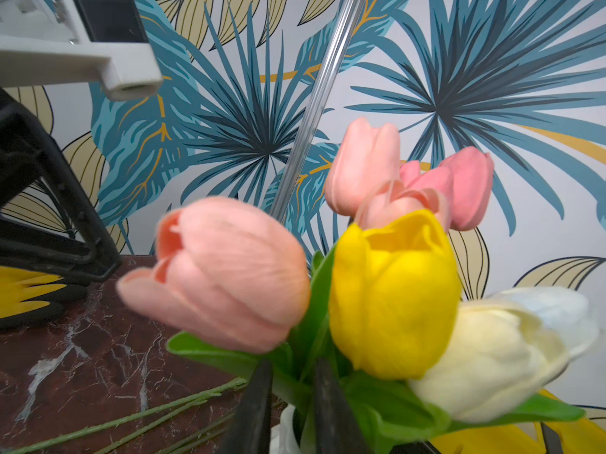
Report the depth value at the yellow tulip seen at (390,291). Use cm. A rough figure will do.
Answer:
6 centimeters.
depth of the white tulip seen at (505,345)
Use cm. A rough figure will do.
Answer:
7 centimeters.
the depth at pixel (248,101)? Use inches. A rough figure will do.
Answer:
23 inches.
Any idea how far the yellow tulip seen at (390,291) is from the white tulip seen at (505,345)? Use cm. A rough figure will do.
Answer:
4 centimeters.
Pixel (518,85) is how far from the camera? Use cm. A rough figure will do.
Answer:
41 centimeters.
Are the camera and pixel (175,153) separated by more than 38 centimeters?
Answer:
Yes.
